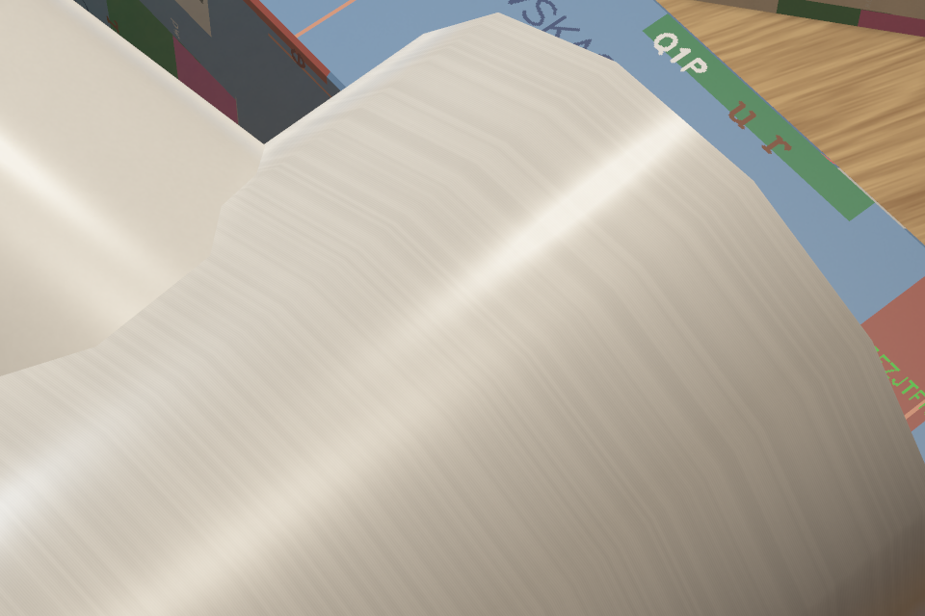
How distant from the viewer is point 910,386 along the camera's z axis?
1.303ft

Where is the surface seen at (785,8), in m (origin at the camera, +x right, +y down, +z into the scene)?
(0.082, -0.076, 0.678)

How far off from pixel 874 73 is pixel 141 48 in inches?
9.54

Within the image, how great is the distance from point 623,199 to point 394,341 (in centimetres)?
2.9

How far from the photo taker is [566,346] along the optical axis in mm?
268

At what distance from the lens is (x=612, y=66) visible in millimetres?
286

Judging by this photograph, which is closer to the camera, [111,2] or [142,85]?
[142,85]

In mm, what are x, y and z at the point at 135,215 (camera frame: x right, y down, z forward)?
(-34, -10, 280)

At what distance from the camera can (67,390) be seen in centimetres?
26.8

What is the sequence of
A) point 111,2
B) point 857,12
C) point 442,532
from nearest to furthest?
point 442,532, point 111,2, point 857,12

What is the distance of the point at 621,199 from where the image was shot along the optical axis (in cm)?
27.6

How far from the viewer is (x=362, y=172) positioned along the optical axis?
284mm

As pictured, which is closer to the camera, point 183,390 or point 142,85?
point 183,390

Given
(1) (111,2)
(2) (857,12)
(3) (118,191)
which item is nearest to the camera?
(3) (118,191)

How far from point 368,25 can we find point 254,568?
7.54 inches

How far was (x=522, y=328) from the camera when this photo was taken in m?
0.27

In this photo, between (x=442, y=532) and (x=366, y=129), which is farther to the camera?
(x=366, y=129)

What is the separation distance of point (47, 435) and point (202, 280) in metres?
0.03

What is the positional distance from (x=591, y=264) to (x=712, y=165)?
0.71 inches

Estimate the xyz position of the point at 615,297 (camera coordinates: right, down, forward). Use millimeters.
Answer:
(15, -1, 270)

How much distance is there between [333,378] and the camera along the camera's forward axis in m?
0.27

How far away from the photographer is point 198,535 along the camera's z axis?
25.5 centimetres
